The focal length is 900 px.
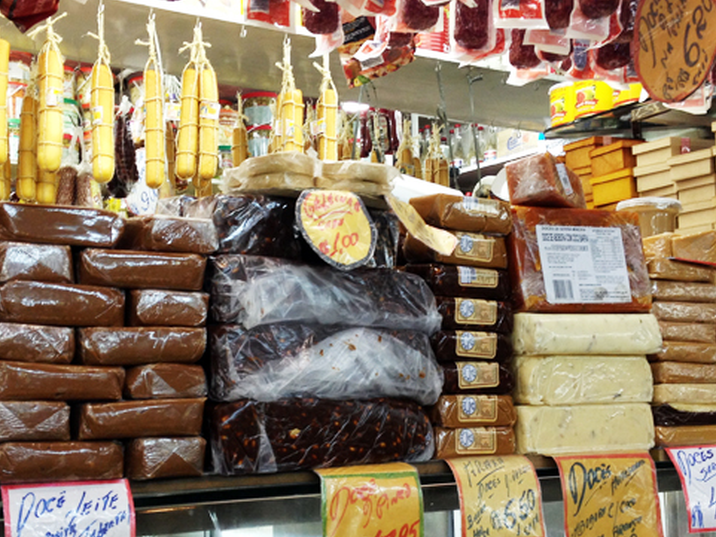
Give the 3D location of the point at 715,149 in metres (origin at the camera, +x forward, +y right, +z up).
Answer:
(3.36, 1.30, 0.43)

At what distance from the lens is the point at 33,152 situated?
9.09 ft

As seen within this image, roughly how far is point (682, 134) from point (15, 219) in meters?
2.99

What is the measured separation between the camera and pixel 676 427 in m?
2.02

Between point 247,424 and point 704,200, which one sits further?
point 704,200

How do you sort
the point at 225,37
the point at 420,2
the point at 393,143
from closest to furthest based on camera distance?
the point at 420,2, the point at 225,37, the point at 393,143

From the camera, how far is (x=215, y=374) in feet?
5.08

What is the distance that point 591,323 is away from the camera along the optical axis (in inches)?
76.3

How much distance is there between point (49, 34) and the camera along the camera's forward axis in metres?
2.68

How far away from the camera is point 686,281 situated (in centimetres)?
213

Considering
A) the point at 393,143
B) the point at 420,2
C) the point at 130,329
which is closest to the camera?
the point at 130,329

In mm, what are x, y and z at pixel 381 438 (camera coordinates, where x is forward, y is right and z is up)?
(1669, 44, -318)

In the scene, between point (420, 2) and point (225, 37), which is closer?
point (420, 2)

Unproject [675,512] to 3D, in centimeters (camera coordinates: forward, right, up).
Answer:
(279, 99, -76)

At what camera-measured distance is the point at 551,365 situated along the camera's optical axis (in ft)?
6.22

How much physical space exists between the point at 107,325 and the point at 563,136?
281 cm

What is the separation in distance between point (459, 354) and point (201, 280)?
21.8 inches

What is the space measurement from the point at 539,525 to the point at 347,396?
48 cm

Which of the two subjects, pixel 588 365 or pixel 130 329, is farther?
pixel 588 365

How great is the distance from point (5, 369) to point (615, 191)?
2920 millimetres

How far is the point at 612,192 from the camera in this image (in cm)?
376

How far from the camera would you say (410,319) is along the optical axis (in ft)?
5.76

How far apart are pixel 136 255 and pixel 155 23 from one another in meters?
1.90
